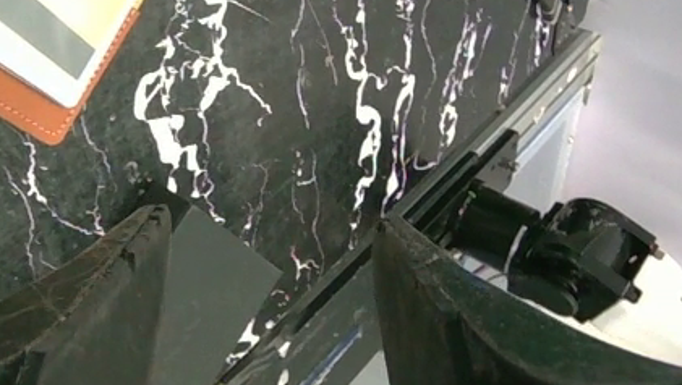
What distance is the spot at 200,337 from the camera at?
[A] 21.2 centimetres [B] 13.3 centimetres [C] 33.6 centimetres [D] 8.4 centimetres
[C] 33.6 centimetres
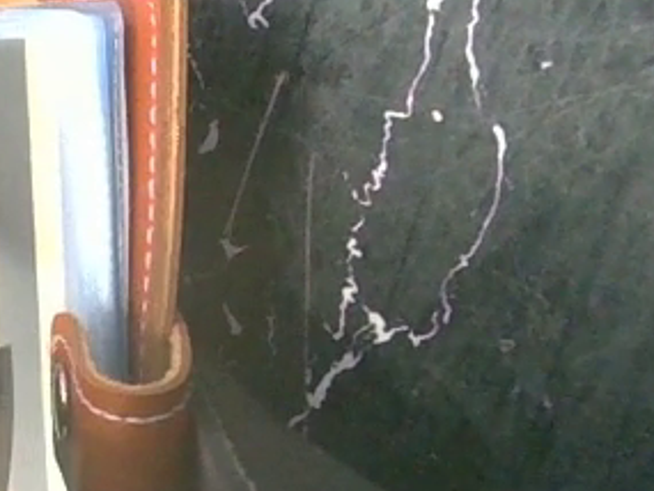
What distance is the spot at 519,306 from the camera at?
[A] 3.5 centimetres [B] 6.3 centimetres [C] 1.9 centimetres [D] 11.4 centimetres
[D] 11.4 centimetres
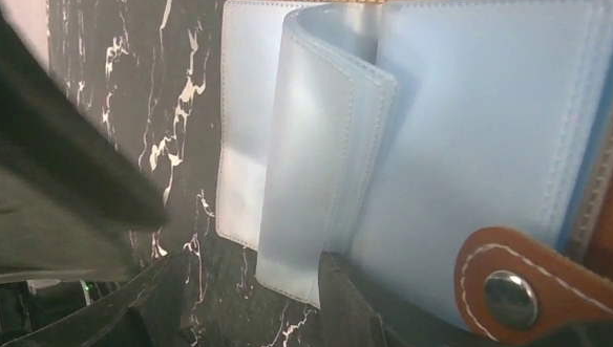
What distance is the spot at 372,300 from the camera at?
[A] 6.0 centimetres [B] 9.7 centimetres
[B] 9.7 centimetres
